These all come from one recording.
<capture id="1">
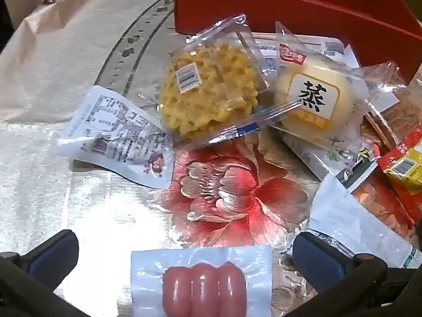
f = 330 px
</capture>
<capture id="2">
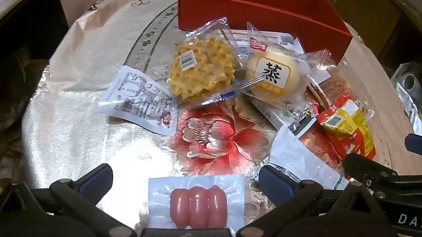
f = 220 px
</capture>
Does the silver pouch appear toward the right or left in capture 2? left
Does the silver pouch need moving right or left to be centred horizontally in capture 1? right
